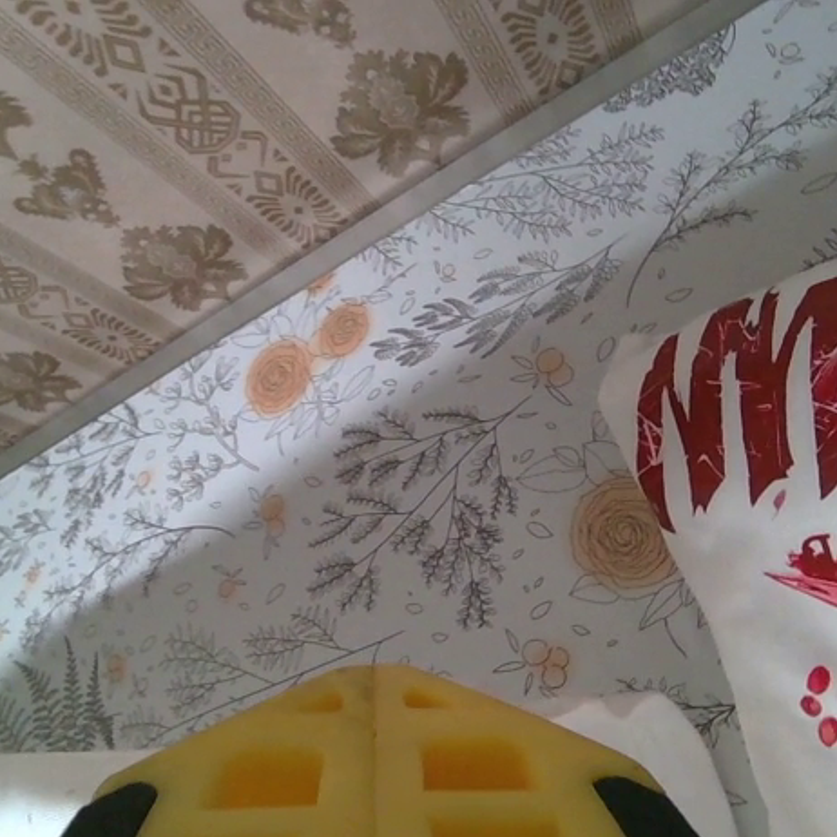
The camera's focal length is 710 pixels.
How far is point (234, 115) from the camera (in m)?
0.31
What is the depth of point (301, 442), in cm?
32.7
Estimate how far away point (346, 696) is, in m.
0.08
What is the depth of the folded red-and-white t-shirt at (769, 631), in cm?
16.4
